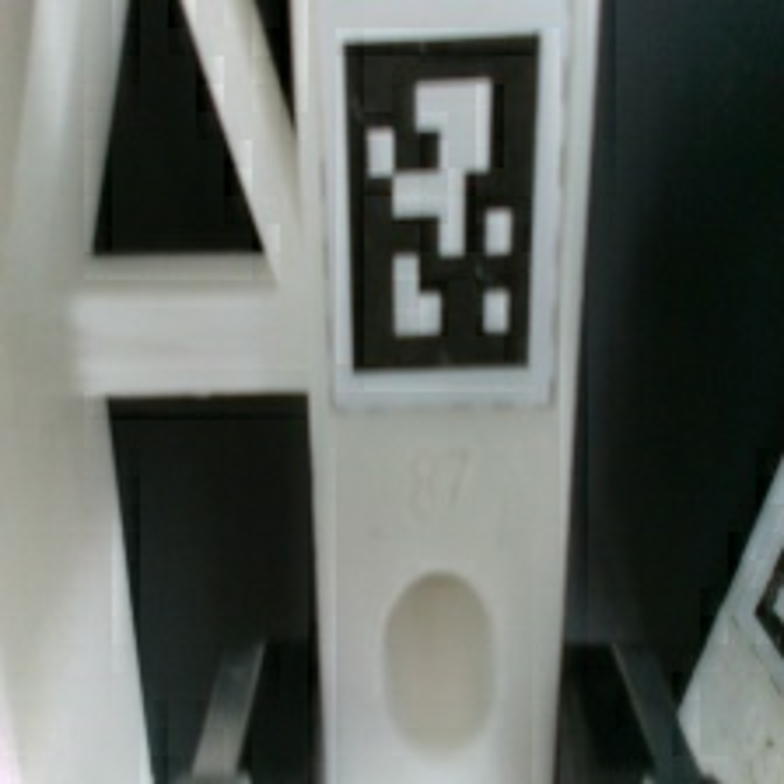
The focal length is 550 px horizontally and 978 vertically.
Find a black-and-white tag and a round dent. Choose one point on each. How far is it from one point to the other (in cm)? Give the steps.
Black-and-white tag: at (446, 211), depth ≈ 6.0 cm
Round dent: at (439, 656), depth ≈ 6.4 cm
Difference across the image ≈ 2.8 cm
Depth difference = 6.4 - 6.0 = 0.4 cm
Straight-line distance = sqrt(difference across the image^2 + depth difference^2) = sqrt(2.8^2 + 0.4^2) = 2.8 cm
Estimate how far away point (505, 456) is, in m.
0.065
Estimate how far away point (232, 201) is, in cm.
8.7
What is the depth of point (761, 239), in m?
0.089
